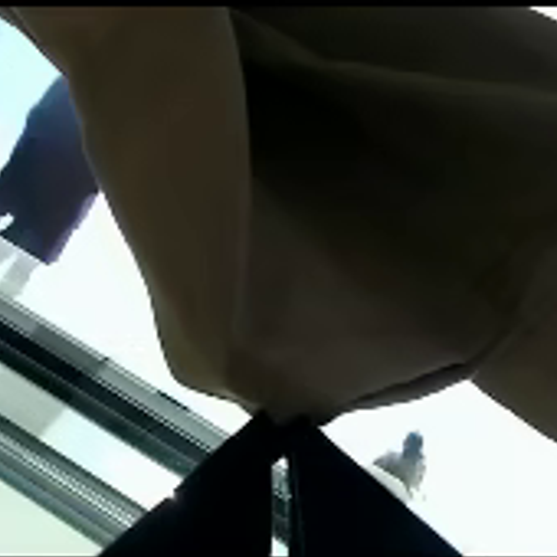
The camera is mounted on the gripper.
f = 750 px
What's the camera depth reading for the spot at (34, 368)?
1: 10.6 in
2: 7.3 in
3: 15.3 in
4: 22.1 in
3
Please give distance of the spot at (34, 86) from the spot at (83, 293).
1: 1.0 in
2: 8.2 in
3: 2.0 in
4: 4.0 in
4
Are the camera and the spot at (158, 460) separated by more than 30 in?
1: Yes
2: No
2
Depth to the spot at (86, 234), please.
1: 14.7 in
2: 9.2 in
1
I'd like the distance from the camera to the spot at (83, 293).
1: 52.4 in
2: 28.0 in
3: 98.0 in
4: 15.0 in
4
